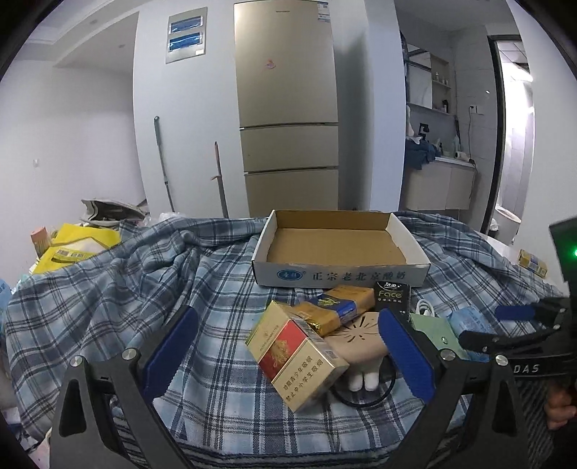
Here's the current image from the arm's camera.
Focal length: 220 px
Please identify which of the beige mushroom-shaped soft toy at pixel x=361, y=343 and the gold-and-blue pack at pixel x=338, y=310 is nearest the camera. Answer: The beige mushroom-shaped soft toy.
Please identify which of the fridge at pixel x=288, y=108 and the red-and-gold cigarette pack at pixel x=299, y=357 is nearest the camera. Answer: The red-and-gold cigarette pack.
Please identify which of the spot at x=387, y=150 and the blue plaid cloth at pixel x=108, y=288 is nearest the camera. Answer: The blue plaid cloth at pixel x=108, y=288.
